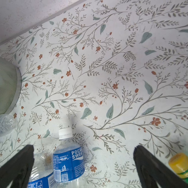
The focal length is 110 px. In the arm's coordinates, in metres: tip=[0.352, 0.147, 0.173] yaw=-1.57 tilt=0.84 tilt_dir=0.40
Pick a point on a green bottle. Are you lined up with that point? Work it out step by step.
Green bottle: at (182, 164)
Where the gripper would land if lowered vertically: (113, 136)
Offset right in the image ≈ 0.105 m
Offset up in the image ≈ -0.029 m
Image right, in the arm's axes = (cos(yaw), sin(yaw)) = (cos(-1.57), sin(-1.57)) = (0.001, -1.000)
Image up, in the arm's axes = (-sin(yaw), cos(yaw)) = (1.000, 0.001)
Move = offset right × image right + offset up × image up = 0.105 × (0.001, -1.000) + (-0.029) × (1.000, 0.001) = (-0.029, -0.105) m
New position = tip + move = (0.352, 0.147) + (-0.029, -0.105) = (0.323, 0.042) m
Length of the move = √((-0.029)² + (-0.105)²) = 0.109 m
Lined up (within 0.02 m)? 0.109 ≥ 0.02, so no
